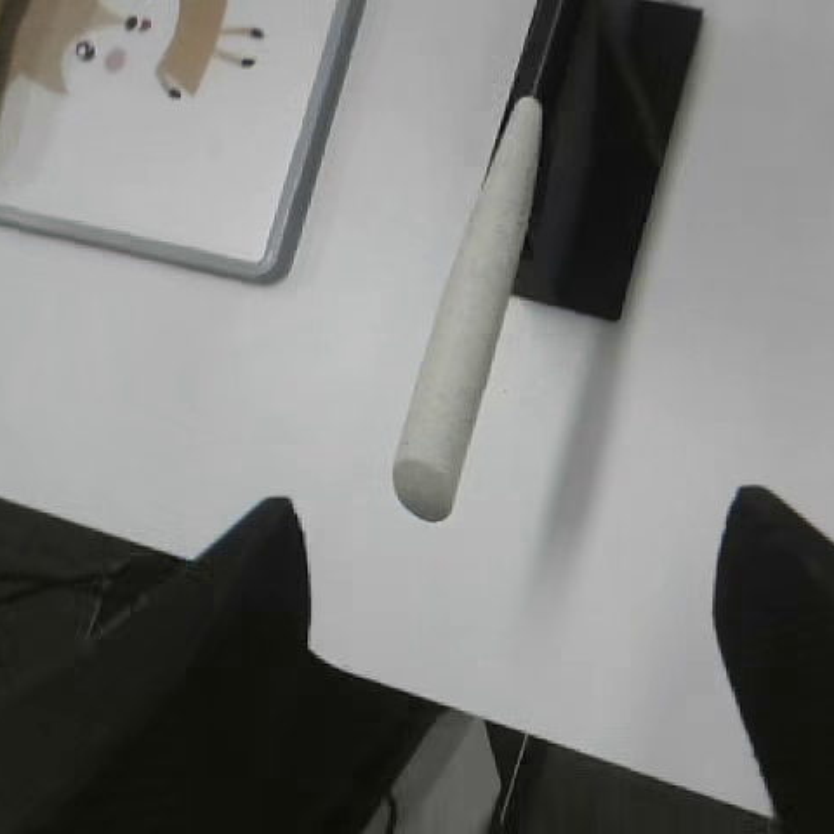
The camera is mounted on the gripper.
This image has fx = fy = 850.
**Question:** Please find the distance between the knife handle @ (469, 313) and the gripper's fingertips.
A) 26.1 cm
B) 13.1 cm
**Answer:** B)

